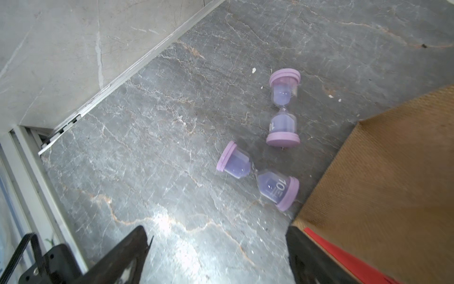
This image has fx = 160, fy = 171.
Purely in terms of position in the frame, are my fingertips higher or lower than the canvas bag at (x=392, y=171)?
Lower
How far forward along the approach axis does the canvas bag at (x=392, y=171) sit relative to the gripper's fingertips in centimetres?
7.7
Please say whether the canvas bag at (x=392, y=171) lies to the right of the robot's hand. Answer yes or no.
Yes
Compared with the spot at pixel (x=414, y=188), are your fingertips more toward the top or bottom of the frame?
Bottom
